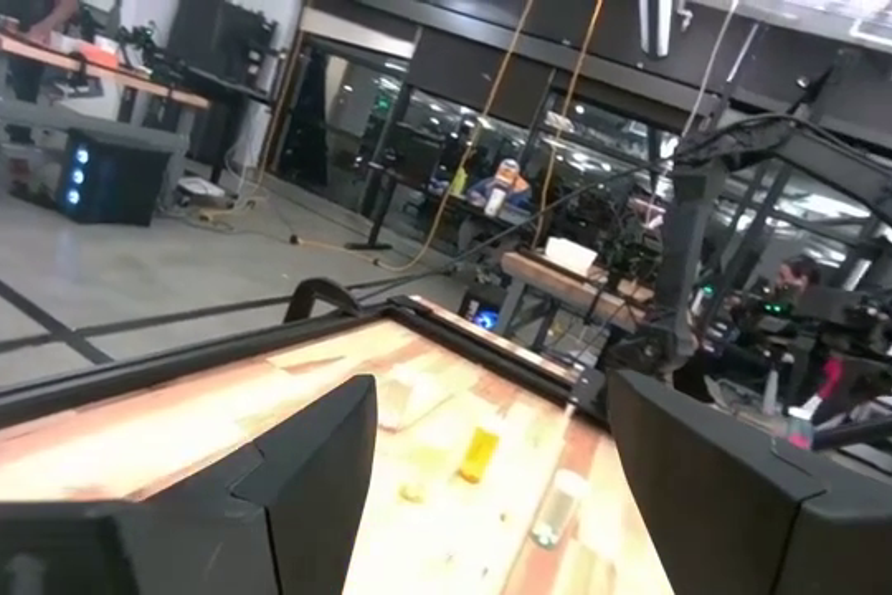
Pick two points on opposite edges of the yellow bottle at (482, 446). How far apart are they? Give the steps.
True size ≈ 6.2 cm
Opposite edges: (469, 479), (495, 417)
Size in pixels = √((495 − 469)² + (479 − 417)²) = 67 px
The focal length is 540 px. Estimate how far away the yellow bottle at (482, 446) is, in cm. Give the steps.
Distance = focal length × true size ÷ size in pixels = 540 × 6.2 ÷ 67 = 50.0 cm
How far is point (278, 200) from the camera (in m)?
4.28
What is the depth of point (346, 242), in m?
4.03
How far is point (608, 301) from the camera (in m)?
1.88
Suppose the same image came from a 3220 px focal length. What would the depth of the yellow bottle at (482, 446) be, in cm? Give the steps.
Distance = focal length × true size ÷ size in pixels = 3220 × 6.2 ÷ 67 = 298.0 cm
